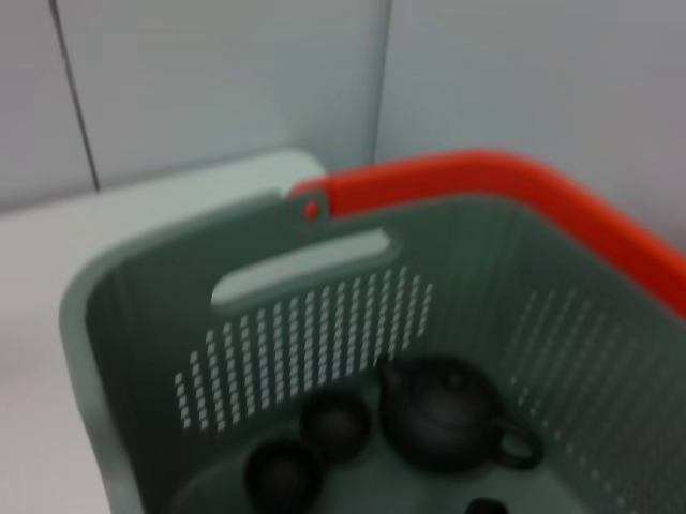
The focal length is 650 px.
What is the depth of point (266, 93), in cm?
66.1
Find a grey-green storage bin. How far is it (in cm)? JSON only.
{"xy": [200, 331], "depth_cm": 34.5}
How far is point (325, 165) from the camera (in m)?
0.756
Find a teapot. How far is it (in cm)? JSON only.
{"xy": [446, 422], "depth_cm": 39.6}
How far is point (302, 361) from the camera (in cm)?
40.7
